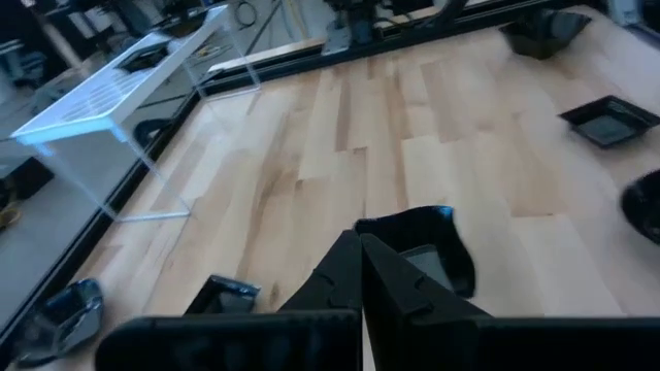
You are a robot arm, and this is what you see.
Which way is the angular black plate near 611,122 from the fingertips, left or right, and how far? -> Right 27.6 cm
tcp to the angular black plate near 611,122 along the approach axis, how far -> 24.9 cm
